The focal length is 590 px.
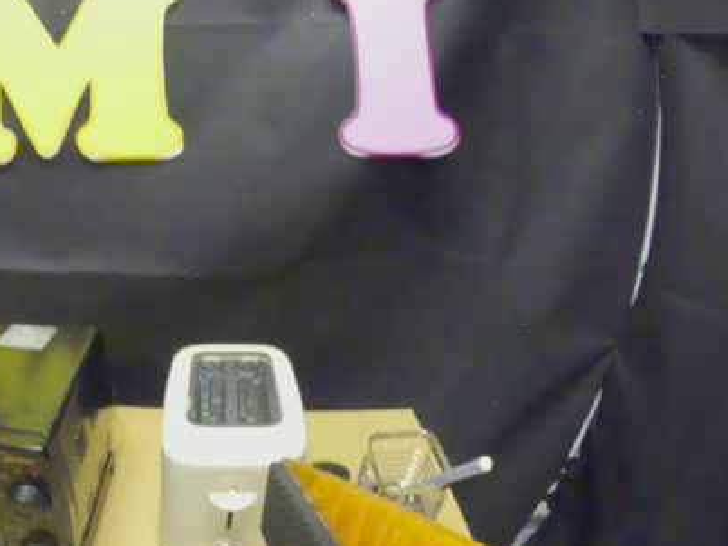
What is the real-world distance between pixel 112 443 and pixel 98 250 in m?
0.308

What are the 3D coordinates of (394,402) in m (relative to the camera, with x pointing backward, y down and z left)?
(-0.896, 0.223, -0.059)

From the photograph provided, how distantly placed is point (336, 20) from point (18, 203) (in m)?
0.534

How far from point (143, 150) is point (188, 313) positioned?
0.265m

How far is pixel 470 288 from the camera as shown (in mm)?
864

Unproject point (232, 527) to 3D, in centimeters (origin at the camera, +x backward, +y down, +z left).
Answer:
(-42.7, 23.6, 8.8)

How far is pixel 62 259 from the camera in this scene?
0.722 m

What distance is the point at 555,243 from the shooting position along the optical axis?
87.2 centimetres

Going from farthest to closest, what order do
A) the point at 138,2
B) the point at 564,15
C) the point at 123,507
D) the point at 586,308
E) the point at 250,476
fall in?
the point at 586,308, the point at 564,15, the point at 138,2, the point at 123,507, the point at 250,476

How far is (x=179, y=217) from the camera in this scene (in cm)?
74.6

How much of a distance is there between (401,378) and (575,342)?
31.4 cm

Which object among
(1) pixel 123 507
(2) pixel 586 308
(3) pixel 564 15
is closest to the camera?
(1) pixel 123 507

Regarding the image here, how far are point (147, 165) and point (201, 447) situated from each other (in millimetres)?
475

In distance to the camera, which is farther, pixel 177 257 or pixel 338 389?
pixel 338 389

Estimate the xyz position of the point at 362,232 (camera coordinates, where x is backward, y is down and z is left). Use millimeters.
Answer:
(-803, -62, 2)

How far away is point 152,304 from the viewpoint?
2.514 feet

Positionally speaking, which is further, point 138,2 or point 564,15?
point 564,15

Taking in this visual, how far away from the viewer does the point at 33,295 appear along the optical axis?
2.371 ft

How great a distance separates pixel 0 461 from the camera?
323mm

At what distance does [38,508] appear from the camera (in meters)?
0.335

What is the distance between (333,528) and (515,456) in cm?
97.1

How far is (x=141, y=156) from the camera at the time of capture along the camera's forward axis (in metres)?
0.722

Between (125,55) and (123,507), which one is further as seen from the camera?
(125,55)
